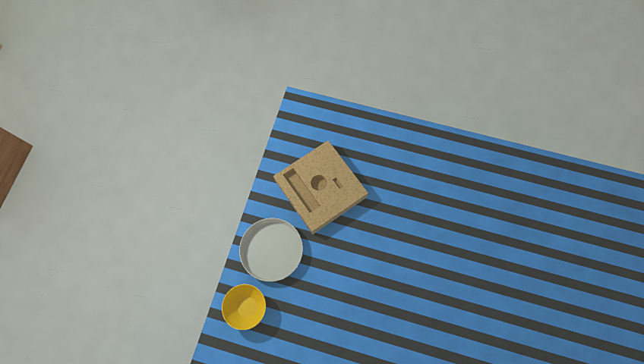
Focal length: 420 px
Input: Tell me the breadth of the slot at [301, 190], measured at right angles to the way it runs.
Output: 2.8 cm
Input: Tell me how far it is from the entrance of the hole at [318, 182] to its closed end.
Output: 1.9 cm
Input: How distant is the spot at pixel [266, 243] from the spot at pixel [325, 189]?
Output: 17.3 cm
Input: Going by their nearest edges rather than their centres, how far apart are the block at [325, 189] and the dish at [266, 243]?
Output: 2.4 cm
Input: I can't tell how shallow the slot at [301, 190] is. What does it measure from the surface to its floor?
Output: 1.6 cm
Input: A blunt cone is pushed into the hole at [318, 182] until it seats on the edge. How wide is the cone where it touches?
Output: 3.6 cm
